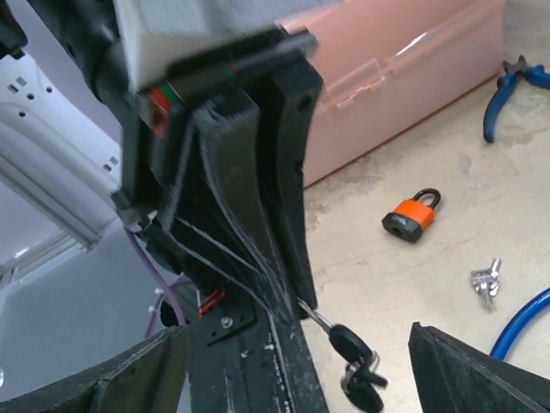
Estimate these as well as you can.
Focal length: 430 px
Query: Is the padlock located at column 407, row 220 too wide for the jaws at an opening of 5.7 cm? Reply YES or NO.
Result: NO.
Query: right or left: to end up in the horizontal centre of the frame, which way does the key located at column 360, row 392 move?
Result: left
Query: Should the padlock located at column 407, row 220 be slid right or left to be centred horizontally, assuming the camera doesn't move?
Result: left
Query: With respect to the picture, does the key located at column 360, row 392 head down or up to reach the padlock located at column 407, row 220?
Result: up
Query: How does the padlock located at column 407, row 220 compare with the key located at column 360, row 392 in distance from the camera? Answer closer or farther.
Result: farther
